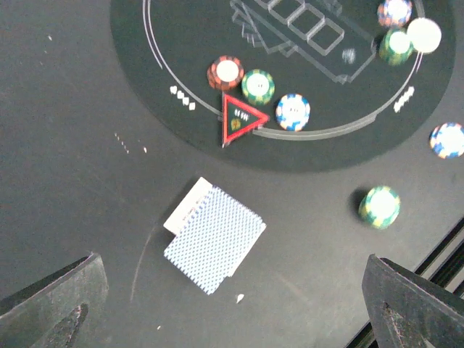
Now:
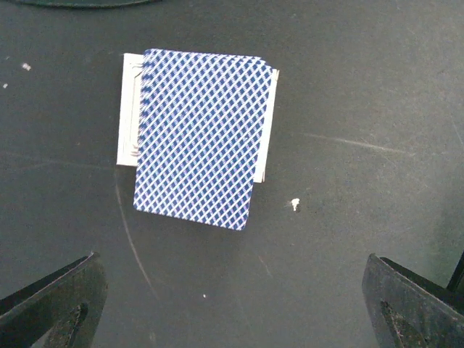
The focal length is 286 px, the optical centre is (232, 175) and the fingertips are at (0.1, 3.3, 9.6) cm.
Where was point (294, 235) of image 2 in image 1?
[231, 315]
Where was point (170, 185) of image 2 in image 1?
[187, 252]
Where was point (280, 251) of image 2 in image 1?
[218, 321]
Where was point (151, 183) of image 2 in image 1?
[179, 245]
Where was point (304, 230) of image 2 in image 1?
[237, 316]
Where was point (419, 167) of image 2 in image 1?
[310, 313]
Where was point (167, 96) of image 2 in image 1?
[211, 211]
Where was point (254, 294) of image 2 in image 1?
[189, 341]
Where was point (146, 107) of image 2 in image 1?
[199, 210]
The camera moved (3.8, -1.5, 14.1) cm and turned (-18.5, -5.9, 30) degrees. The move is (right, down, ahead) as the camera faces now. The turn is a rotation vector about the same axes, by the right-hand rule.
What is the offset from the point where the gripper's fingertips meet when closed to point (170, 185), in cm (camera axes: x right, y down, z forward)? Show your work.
In image 1: (187, 252)
Lens distortion: small
Corrected for the turn = (187, 252) rotated by (18.5, 5.9, -30) degrees = (236, 166)
Shift in x = 236 - 170 = 66 px
Pixels from centre = 236 - 232 = 4 px
Depth = (focal length * move right - pixels from centre * move ahead) / shift = (286 * 3.8 - 4 * 14.1) / 66 = (1086.8 - 56.4) / 66 = 1030.4 / 66 = 15.6 cm
Right of the camera = (x - centre x) * depth / focal length = (170 - 232) * 15.6 / 286 = -3.4 cm
Down from the camera = (y - centre y) * depth / focal length = (185 - 175) * 15.6 / 286 = 0.5 cm
From the fingertips = (right, down, depth) - fingertips = (-3.4, 0.5, 15.6) - (0.1, 3.3, 9.6) = (-3.5, -2.8, 6.0) cm
If I closed now, would that point be between the fingertips? no
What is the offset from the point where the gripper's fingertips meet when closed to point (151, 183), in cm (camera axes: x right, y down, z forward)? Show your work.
In image 1: (179, 245)
Lens distortion: small
Corrected for the turn = (179, 245) rotated by (18.5, 5.9, -30) degrees = (226, 164)
Shift in x = 226 - 151 = 75 px
Pixels from centre = 226 - 232 = -6 px
Depth = (focal length * move right - pixels from centre * move ahead) / shift = (286 * 3.8 - (-6) * 14.1) / 75 = (1086.8 - (-84.6)) / 75 = 1171.4 / 75 = 15.6 cm
Right of the camera = (x - centre x) * depth / focal length = (151 - 232) * 15.6 / 286 = -4.4 cm
Down from the camera = (y - centre y) * depth / focal length = (183 - 175) * 15.6 / 286 = 0.4 cm
From the fingertips = (right, down, depth) - fingertips = (-4.4, 0.4, 15.6) - (0.1, 3.3, 9.6) = (-4.5, -2.9, 6.0) cm
If I closed now, would that point be between the fingertips? no
